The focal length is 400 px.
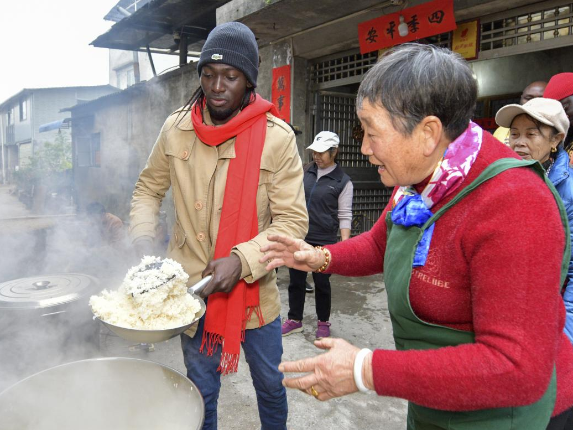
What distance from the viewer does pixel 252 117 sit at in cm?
226

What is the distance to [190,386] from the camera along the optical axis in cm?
161

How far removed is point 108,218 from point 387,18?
4.63 m

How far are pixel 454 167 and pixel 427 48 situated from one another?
38 centimetres

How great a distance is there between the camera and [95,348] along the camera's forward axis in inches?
113

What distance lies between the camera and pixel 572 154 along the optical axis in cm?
297

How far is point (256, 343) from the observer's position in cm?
231

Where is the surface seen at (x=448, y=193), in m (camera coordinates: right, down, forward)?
(0.48, -0.06, 1.19)

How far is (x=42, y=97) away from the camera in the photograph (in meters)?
30.0

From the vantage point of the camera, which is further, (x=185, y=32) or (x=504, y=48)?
(x=185, y=32)

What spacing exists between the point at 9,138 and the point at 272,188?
137 feet

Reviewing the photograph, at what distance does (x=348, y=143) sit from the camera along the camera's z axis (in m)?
8.35

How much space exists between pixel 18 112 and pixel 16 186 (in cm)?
1275

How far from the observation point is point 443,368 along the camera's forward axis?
100cm

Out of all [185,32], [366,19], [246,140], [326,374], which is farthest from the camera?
[185,32]

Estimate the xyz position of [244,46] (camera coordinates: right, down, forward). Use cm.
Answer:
(-23, -92, 219)

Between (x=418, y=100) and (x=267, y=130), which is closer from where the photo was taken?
(x=418, y=100)

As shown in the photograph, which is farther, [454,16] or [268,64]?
[268,64]

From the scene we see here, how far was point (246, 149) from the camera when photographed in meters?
2.21

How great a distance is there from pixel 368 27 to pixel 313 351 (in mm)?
4589

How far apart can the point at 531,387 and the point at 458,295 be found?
280mm

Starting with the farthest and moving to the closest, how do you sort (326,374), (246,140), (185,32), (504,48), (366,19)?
(185,32) → (366,19) → (504,48) → (246,140) → (326,374)

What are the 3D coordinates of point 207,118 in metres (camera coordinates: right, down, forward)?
(-0.46, -0.56, 2.32)
